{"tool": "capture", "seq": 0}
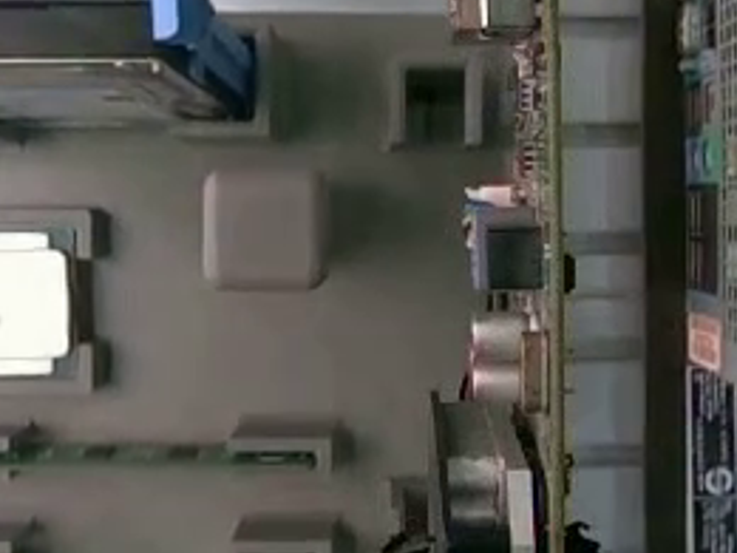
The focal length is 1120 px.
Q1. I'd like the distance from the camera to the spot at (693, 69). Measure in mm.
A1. 370

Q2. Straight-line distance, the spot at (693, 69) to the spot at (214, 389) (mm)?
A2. 203

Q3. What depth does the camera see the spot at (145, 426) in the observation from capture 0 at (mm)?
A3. 411

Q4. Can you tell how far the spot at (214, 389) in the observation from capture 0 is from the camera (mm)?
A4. 411

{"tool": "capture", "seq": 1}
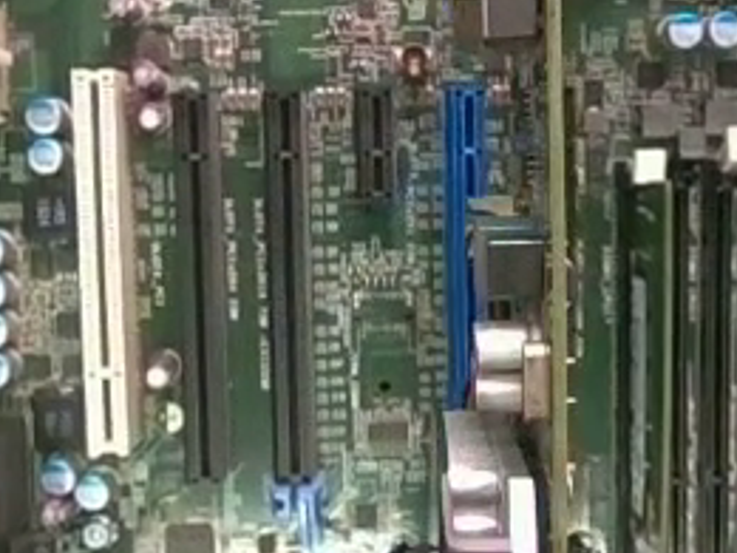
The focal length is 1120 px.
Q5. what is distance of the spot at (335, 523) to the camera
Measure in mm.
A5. 268

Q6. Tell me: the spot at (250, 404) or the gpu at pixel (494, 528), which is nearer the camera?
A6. gpu at pixel (494, 528)

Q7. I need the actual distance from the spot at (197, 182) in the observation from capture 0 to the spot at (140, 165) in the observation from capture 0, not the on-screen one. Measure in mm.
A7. 21

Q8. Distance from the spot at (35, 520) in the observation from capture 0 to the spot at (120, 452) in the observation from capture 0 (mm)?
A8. 45

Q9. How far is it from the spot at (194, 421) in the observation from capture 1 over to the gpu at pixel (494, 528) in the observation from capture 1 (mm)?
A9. 139

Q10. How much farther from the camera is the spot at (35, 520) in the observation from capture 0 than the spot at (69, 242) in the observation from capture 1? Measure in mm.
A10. 153

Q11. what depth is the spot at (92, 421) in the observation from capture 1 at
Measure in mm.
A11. 252

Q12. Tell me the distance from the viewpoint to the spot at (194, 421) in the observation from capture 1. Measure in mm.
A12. 263

